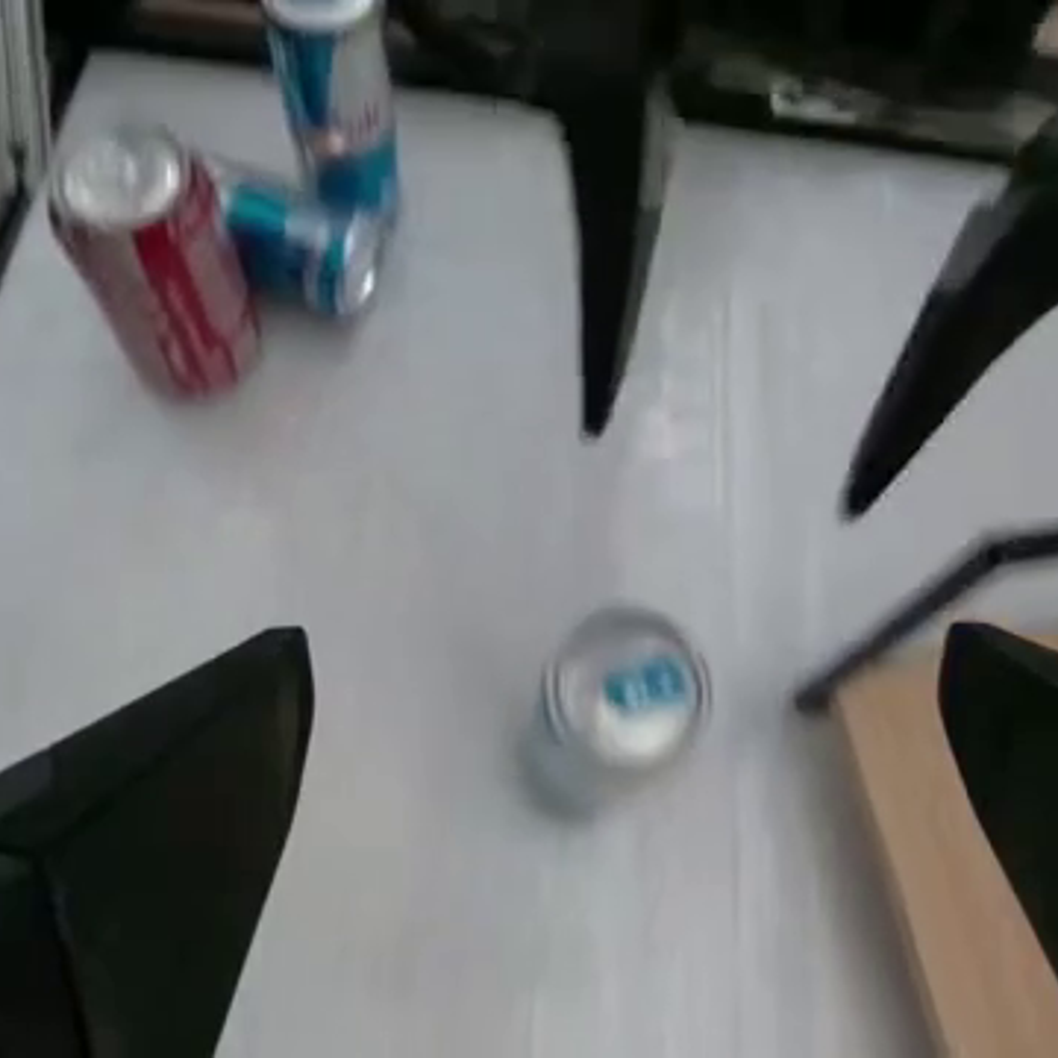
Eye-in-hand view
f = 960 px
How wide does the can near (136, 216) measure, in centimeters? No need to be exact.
I'd estimate 6 centimeters.
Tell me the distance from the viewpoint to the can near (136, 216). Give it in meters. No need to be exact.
0.36 meters or so.
